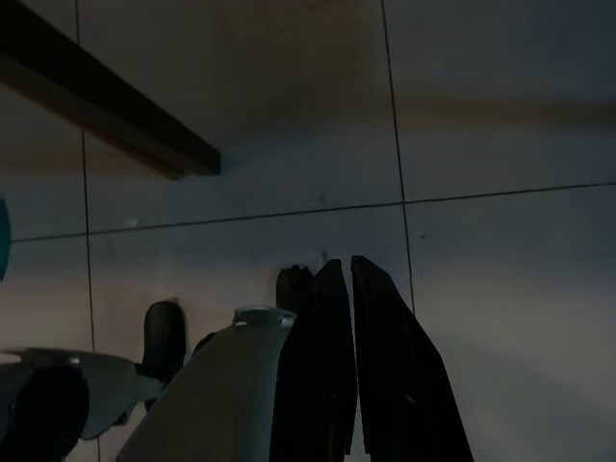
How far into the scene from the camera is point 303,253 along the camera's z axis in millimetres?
662

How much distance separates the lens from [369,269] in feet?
0.309

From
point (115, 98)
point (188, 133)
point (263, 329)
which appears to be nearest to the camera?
point (263, 329)

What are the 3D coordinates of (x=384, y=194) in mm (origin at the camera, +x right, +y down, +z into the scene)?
(127, -53, 656)

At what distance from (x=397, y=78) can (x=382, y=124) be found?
8.6 cm

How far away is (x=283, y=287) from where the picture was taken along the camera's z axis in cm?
64.7

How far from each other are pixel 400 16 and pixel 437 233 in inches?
15.18

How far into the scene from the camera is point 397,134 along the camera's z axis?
2.172ft

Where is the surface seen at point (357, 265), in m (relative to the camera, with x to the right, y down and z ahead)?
(0.012, 0.010, 0.098)

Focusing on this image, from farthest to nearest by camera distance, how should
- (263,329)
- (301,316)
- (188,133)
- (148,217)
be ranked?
(148,217) → (188,133) → (263,329) → (301,316)

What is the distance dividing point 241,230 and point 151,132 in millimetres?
256

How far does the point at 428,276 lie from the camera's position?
0.640 m

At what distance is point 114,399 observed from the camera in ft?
1.524

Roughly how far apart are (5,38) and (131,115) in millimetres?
145

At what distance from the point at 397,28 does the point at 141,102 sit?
0.471 metres

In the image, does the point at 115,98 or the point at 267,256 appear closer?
the point at 115,98

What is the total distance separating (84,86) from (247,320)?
0.856 feet

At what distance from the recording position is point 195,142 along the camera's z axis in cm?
57.6

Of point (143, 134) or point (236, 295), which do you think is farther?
point (236, 295)

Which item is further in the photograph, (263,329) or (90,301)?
(90,301)

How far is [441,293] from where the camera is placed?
25.06 inches

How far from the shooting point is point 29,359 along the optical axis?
0.381m

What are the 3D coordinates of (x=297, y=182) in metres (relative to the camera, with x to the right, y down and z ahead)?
(-0.020, -0.075, 0.671)
